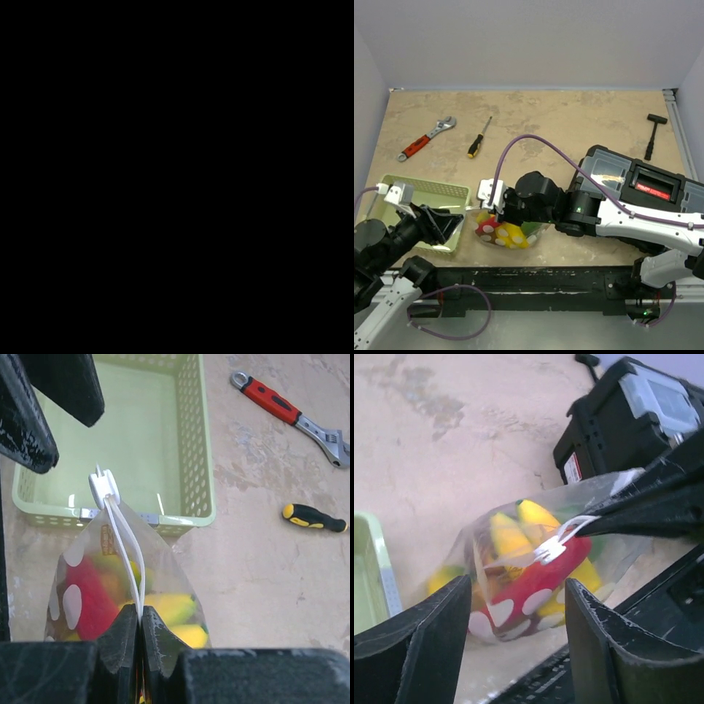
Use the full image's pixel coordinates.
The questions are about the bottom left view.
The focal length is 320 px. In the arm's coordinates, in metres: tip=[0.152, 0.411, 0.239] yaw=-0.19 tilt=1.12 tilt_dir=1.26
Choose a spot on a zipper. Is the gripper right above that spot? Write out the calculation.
Zipper: pixel (126, 544)
Where the gripper would land: (91, 637)
Error right in the image ≈ -0.011 m (measured parallel to the ground, though from here the point appears right of the landing spot)
Error up in the image ≈ 0.025 m
Image right, in the arm's axes = (cos(yaw), sin(yaw)) = (cos(-0.19), sin(-0.19)) = (0.982, -0.189)
Image up, in the arm's axes = (-sin(yaw), cos(yaw)) = (0.189, 0.982)
Move = error right × image right + error up × image up = -0.011 × (0.982, -0.189) + 0.025 × (0.189, 0.982) = (-0.006, 0.027) m
Target = tip + move = (0.152, 0.411) + (-0.006, 0.027) = (0.146, 0.438) m
Length of the move = √((-0.006)² + 0.027²) = 0.028 m
Lined up (within 0.02 m)? 0.028 ≥ 0.02, so no
